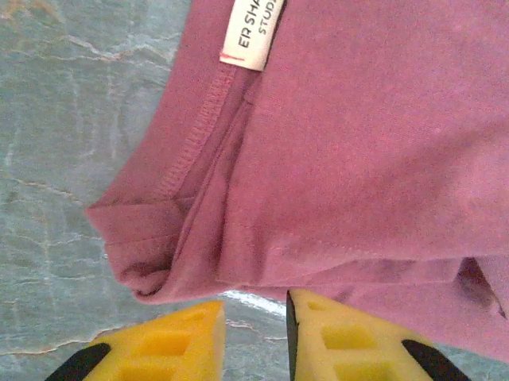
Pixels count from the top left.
In this wrist camera shot, should the maroon cloth seen at column 339, row 172 be moved to the right or to the left to line up with the gripper?
1: left 2: right
-> 1
Relative to the maroon cloth seen at column 339, row 172, is the white care label on the left or the right in the image?
1: left 2: right
-> 1
Moving the maroon cloth seen at column 339, row 172 toward the white care label: up or down, as seen in the picture?
1: up 2: down
-> 1
Is advancing the gripper 0.02 m too little to take its fingertips up to the maroon cloth seen at column 339, row 172?
1: No 2: Yes
-> 2
